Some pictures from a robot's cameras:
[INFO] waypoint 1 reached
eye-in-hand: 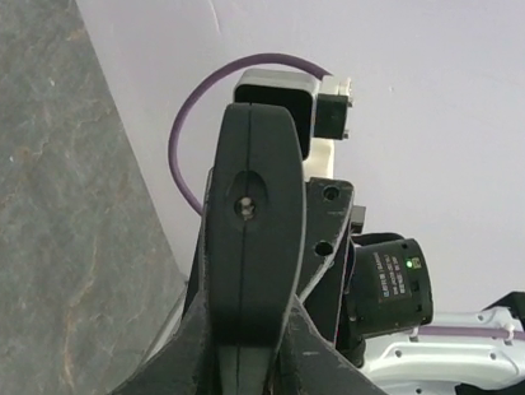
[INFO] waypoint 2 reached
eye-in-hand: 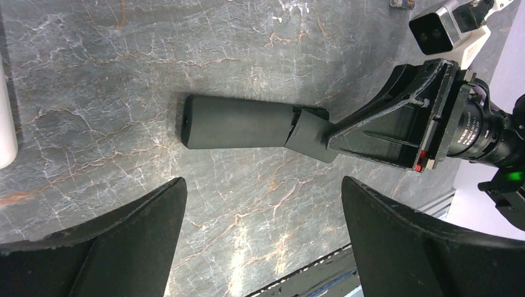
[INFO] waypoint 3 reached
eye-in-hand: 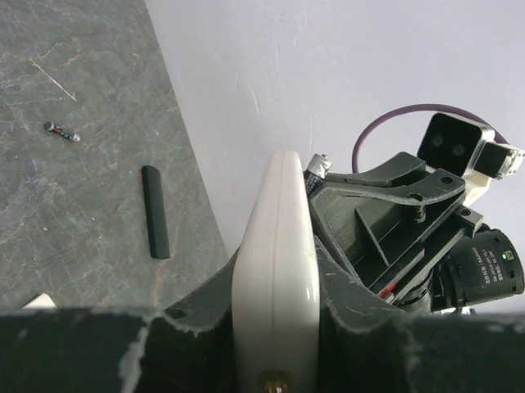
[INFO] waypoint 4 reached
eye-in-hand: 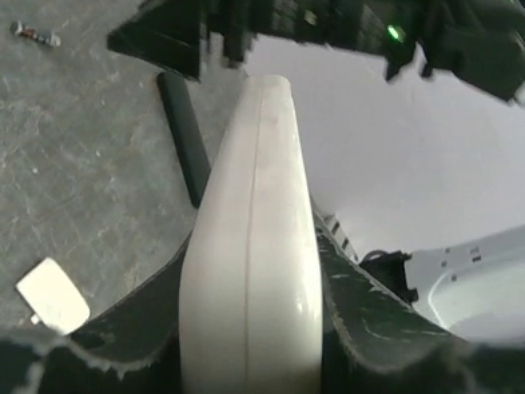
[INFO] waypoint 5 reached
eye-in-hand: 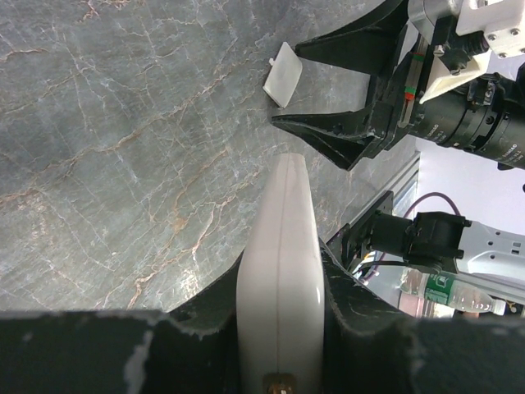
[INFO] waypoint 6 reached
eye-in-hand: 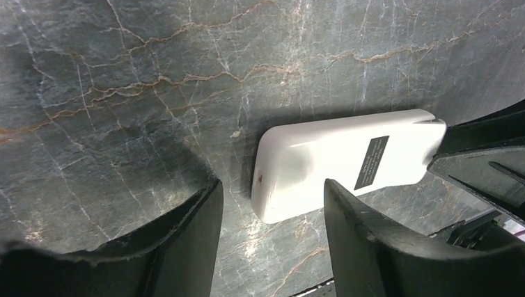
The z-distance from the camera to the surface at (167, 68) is 112 millimeters.
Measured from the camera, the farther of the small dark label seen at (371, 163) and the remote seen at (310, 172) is the small dark label.
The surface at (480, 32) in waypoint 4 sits 340 millimeters from the camera.
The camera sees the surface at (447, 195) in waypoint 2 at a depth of 683 millimeters.
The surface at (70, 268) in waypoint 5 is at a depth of 198 millimeters.
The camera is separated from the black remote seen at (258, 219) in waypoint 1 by 92 millimeters.
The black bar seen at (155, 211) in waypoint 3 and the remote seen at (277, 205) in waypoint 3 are 488 millimeters apart.
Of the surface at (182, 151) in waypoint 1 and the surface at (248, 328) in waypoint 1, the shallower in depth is the surface at (248, 328) in waypoint 1.
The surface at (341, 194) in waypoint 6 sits 117 millimeters from the camera.
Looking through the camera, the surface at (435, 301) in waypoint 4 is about 530 millimeters away.
